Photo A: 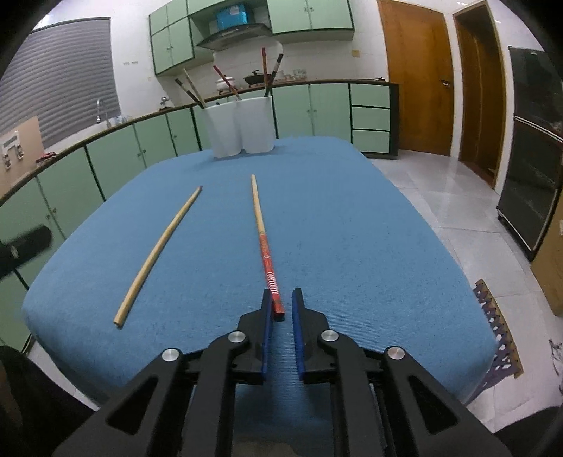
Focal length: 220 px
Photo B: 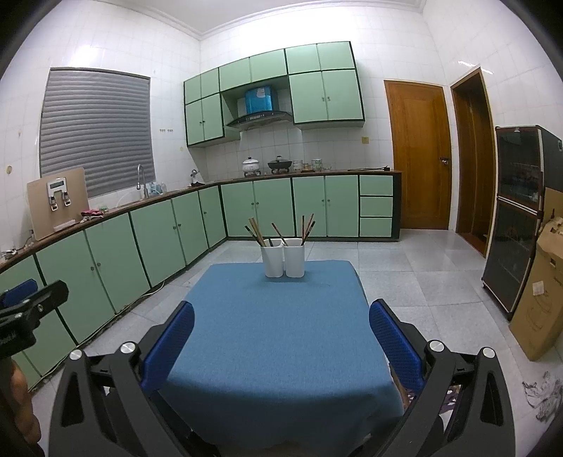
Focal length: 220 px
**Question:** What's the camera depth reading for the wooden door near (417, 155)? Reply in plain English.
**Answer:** The camera sees the wooden door near (417, 155) at a depth of 88in.

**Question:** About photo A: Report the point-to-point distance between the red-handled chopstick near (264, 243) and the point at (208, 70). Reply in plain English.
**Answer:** Measured point to point, the red-handled chopstick near (264, 243) and the point at (208, 70) are 119in apart.

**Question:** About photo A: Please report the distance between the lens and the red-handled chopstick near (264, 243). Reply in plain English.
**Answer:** Measured from the camera, the red-handled chopstick near (264, 243) is 7in away.

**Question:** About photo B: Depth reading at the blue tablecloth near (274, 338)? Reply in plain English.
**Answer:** The blue tablecloth near (274, 338) is at a depth of 19in.

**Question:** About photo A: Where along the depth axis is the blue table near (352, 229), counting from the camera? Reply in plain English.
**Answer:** The range from the camera to the blue table near (352, 229) is 7in.

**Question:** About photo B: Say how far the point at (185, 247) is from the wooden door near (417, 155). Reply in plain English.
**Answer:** The direct distance between the point at (185, 247) and the wooden door near (417, 155) works out to 117in.

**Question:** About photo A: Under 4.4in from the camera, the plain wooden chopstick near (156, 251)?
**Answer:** No.

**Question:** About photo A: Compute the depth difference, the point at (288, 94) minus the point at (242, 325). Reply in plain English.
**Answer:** Along the optical axis, the point at (288, 94) is offset behind the point at (242, 325) by 63in.

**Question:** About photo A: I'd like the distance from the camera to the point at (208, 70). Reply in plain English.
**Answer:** The range from the camera to the point at (208, 70) is 81in.

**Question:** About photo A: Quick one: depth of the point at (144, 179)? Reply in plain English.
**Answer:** The camera's distance to the point at (144, 179) comes out to 17in.

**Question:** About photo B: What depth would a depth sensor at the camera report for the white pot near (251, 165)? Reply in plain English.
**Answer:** The depth of the white pot near (251, 165) is 103in.

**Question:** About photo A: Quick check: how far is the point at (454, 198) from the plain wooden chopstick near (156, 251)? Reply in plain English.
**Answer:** The straight-line distance between the point at (454, 198) and the plain wooden chopstick near (156, 251) is 67in.

